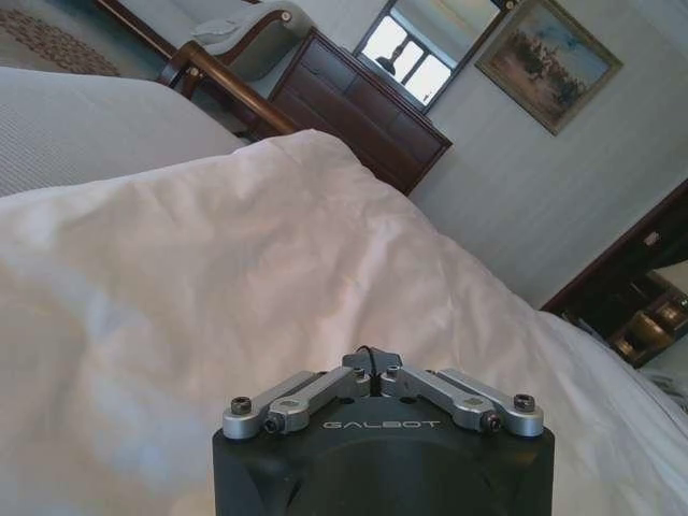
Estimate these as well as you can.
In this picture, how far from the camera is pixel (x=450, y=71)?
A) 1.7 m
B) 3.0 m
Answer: B
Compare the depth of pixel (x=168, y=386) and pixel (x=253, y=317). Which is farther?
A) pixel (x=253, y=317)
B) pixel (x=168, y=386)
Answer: A
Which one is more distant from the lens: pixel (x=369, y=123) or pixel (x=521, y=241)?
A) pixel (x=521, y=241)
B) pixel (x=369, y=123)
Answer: A
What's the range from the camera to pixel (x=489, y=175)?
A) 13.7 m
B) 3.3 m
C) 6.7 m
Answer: B
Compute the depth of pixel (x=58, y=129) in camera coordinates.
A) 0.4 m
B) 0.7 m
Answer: B
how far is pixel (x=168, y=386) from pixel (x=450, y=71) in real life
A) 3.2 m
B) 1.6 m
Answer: A
